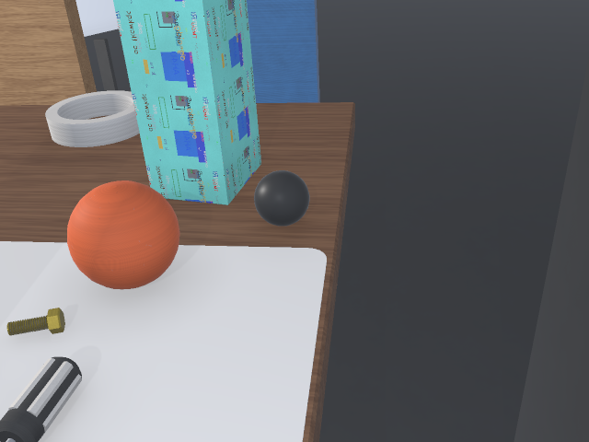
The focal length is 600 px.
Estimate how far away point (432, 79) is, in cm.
270.9
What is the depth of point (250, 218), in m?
0.446
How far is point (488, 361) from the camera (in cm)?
118.0
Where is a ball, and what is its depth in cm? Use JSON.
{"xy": [282, 198], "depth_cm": 40.9}
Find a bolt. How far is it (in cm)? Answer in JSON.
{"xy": [39, 324], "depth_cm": 33.9}
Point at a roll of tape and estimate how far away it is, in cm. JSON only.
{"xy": [93, 128], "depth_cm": 57.5}
